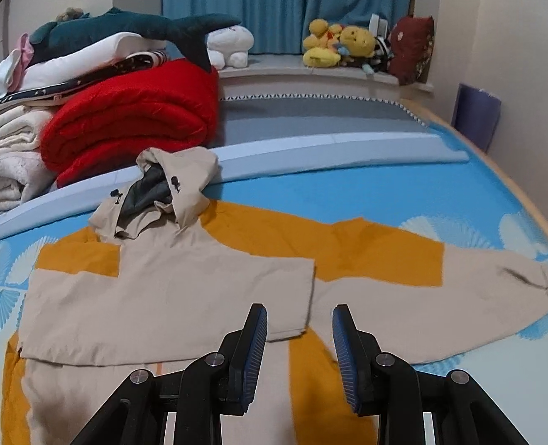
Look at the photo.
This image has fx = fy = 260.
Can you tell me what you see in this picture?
Beige and mustard clothing is spread out on a bed, with folded bedding and plush toys behind it and my black gripper in front.
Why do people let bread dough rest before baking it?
Resting gives the yeast time to make gas, so the dough rises and the bread turns out lighter.
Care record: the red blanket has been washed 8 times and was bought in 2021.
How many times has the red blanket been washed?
8 times.
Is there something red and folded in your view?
Yes, there is.
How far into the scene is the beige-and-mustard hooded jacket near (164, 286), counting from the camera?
approx. 34.1 cm
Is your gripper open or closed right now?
My gripper is open, with a gap between its two black fingers.
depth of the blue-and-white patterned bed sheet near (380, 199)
approx. 49.0 cm
